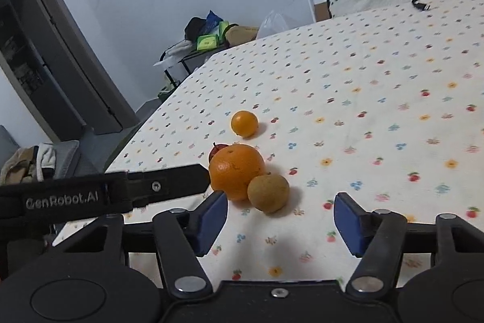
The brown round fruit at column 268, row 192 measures 2.8 centimeters across.
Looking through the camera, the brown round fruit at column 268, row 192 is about 19.1 centimeters away.
